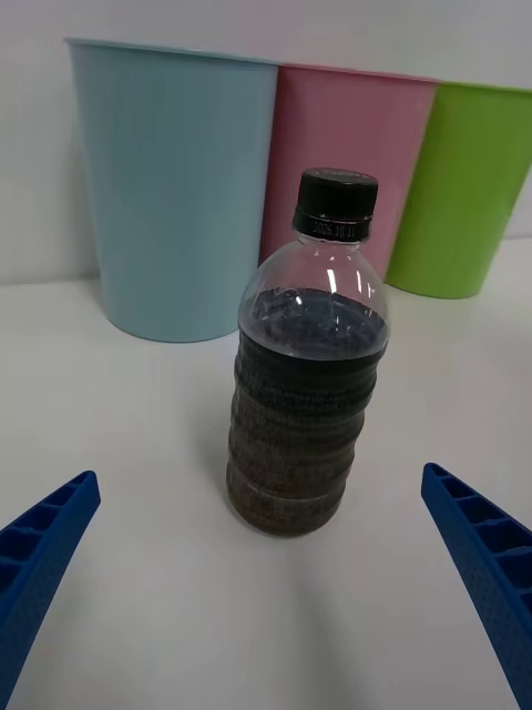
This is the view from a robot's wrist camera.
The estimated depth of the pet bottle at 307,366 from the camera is 0.179 metres.
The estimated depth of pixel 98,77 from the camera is 0.298 metres.
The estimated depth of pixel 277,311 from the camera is 0.178 metres.
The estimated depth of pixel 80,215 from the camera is 0.466 metres.
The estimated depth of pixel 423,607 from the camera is 0.206 metres.
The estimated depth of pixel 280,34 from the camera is 0.444 metres.
